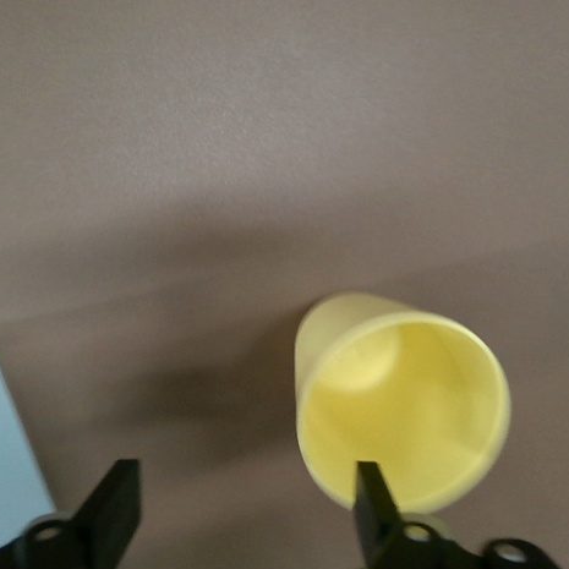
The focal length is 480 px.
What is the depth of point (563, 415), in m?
0.28
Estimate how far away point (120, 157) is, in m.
0.22
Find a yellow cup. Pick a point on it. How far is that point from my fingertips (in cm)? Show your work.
Where the fingertips would meet: at (248, 478), depth ≈ 16.4 cm
Yellow cup: at (400, 390), depth ≈ 23.6 cm
Ahead = object depth − fingertip depth = 23.6 − 16.4 = 7.2 cm
Right of the fingertips ≈ 7.1 cm
Down from the fingertips ≈ -1.6 cm
Straight-line distance = √(ahead² + right² + down²) = √(7.2² + 7.1² + (-1.6)²) = 10.2 cm
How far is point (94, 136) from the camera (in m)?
0.21
